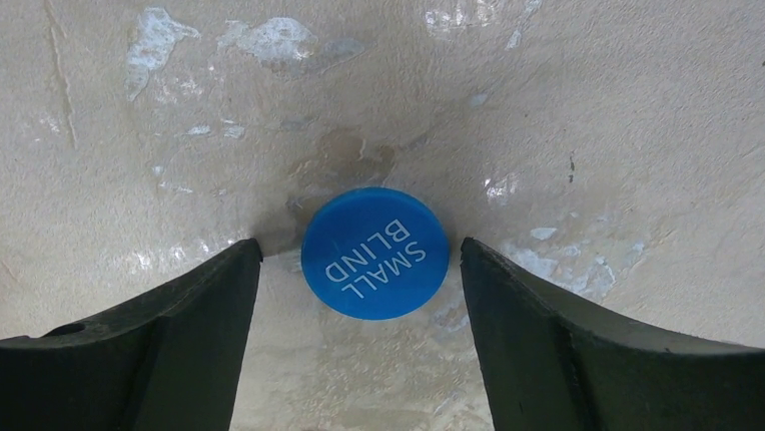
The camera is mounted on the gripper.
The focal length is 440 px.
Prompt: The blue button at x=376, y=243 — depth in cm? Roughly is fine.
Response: 14

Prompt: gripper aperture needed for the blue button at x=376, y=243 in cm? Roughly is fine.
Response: 5

